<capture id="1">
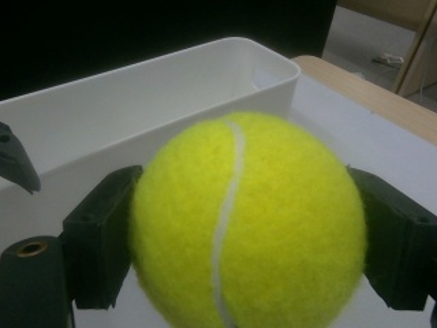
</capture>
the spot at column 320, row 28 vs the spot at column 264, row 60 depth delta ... 976 mm
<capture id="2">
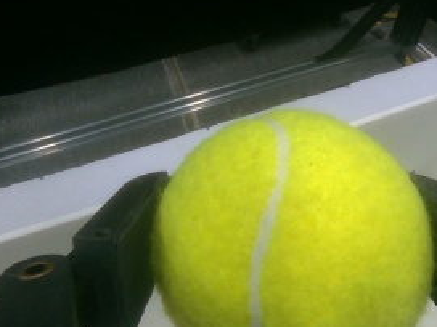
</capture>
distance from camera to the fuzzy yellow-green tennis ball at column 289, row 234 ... 64 mm
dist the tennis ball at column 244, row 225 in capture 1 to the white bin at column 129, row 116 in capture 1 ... 237 mm
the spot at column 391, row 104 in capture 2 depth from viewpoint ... 274 mm
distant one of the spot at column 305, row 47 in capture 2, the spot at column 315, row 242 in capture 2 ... the spot at column 305, row 47 in capture 2
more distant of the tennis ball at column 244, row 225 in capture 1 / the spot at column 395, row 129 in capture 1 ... the spot at column 395, row 129 in capture 1
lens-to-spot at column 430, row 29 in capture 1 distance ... 1357 mm
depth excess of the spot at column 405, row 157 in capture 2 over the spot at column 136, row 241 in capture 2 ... 95 mm
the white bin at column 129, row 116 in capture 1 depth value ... 268 mm
